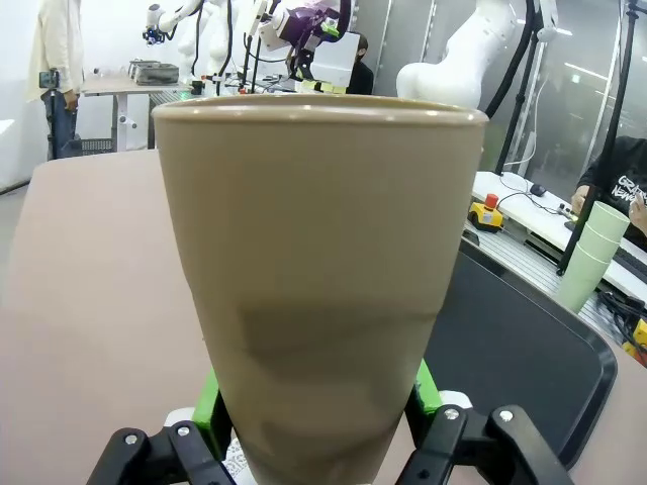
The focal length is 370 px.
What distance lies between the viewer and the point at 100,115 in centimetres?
231.0

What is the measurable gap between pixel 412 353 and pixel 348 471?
52 millimetres

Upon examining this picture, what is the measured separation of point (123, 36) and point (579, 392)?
10.268 feet

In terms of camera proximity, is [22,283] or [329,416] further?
[22,283]

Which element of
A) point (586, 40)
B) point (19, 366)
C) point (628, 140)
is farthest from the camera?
point (586, 40)

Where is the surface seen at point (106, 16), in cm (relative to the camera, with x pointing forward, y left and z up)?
(199.2, 160.1, 171.5)

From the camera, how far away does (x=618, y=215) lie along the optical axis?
1.791 feet

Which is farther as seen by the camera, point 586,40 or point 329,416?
point 586,40

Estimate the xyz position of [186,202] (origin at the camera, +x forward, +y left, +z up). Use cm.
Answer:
(6.2, 2.4, 0.8)

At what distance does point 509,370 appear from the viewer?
290 mm

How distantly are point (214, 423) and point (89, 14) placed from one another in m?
2.998

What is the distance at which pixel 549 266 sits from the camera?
86.5 centimetres

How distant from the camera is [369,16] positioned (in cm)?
346.1

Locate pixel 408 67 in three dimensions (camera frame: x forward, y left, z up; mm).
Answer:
(778, -207, 425)

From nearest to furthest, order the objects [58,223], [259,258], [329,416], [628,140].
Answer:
[259,258] < [329,416] < [58,223] < [628,140]

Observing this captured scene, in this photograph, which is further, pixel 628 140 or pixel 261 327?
pixel 628 140

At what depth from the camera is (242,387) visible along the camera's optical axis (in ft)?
0.270

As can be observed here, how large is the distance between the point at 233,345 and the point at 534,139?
2929 millimetres

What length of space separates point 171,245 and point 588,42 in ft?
9.870

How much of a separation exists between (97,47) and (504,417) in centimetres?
303.8

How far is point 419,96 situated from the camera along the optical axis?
72.8 cm

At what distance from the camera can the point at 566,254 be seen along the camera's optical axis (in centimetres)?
65.4

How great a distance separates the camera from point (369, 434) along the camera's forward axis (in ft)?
0.305
